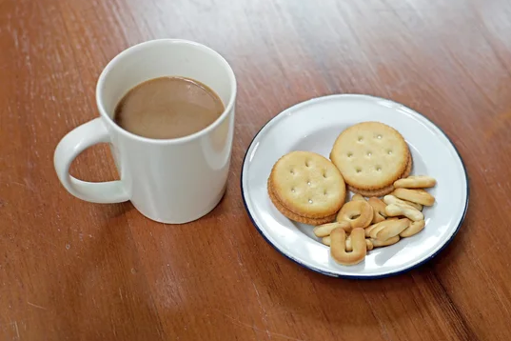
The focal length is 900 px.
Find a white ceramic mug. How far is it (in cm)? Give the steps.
Location: (157, 161)
Endpoints: (136, 207), (189, 41)
Size in the image = sqrt((189 - 136)**2 + (207 - 41)**2) = 174 px
Real size ~ 10.8 cm
Depth = focal length * real size / size in the image = 900 * 10.8 / 174 = 55.9 cm
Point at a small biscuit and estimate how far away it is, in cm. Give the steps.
Location: (370, 155)
Endpoints: (330, 154), (408, 157)
Size in the image = sqrt((408 - 330)**2 + (157 - 154)**2) = 78 px
Real size ~ 5.3 cm
Depth = focal length * real size / size in the image = 900 * 5.3 / 78 = 61.2 cm
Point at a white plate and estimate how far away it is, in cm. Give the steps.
Location: (320, 140)
Endpoints: (244, 163), (466, 201)
Size in the image = sqrt((466 - 244)**2 + (201 - 163)**2) = 225 px
Real size ~ 15.2 cm
Depth = focal length * real size / size in the image = 900 * 15.2 / 225 = 60.8 cm
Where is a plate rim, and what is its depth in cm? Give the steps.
Location: (343, 275)
Endpoints: (240, 174), (466, 212)
Size in the image = sqrt((466 - 240)**2 + (212 - 174)**2) = 229 px
Real size ~ 14.0 cm
Depth = focal length * real size / size in the image = 900 * 14.0 / 229 = 55.0 cm
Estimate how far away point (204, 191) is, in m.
0.576
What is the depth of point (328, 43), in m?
0.706
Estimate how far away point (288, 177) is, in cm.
58.7
